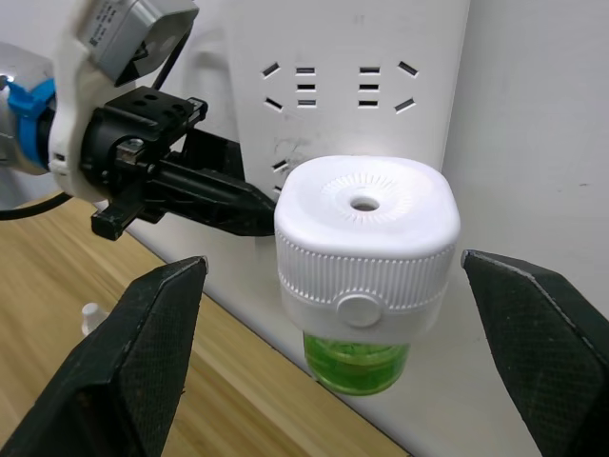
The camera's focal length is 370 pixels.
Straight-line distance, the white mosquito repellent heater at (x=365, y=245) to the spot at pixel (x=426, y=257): 1.6 centimetres.
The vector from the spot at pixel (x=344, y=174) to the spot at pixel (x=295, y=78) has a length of 4.2 centimetres.
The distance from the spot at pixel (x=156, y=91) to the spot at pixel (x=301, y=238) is 13.5 centimetres.
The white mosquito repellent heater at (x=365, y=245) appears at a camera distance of 9.5 centimetres.
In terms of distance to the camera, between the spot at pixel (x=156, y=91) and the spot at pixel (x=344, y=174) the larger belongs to the spot at pixel (x=156, y=91).
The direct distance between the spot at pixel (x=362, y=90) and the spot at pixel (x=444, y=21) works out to 3.4 centimetres.
